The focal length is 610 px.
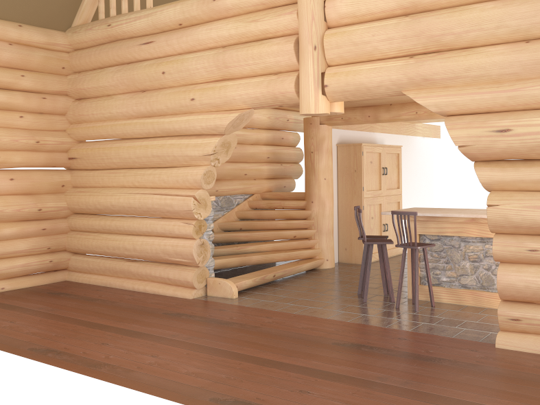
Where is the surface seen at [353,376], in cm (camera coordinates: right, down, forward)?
(76, 158, 556)

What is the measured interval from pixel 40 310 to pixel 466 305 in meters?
5.88

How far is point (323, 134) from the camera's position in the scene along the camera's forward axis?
1159 centimetres

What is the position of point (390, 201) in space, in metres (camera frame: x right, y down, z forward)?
(2.59, -0.02, 12.96)

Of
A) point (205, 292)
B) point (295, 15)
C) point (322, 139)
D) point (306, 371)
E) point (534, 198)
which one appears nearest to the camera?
point (306, 371)

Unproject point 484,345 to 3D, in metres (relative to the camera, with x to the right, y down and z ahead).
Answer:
(2.26, 1.51, 6.42)

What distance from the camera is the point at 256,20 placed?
8.24 metres

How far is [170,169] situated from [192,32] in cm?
211

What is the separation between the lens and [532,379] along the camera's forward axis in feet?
17.6

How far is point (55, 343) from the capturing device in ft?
22.6

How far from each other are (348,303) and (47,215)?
215 inches

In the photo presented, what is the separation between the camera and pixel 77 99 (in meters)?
10.9

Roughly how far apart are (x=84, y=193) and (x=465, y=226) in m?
6.31

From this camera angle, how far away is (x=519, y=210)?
617 centimetres

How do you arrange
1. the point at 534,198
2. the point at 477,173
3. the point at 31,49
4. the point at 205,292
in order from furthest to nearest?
the point at 31,49 → the point at 205,292 → the point at 477,173 → the point at 534,198

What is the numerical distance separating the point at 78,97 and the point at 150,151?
2177 mm

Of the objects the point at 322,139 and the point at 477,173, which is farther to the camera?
the point at 322,139

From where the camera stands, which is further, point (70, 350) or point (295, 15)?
point (295, 15)

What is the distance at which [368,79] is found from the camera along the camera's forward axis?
717 cm

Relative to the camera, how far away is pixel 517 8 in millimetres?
6102

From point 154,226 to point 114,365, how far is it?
12.3 feet

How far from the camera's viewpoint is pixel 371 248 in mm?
8644

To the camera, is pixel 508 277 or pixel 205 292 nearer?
pixel 508 277
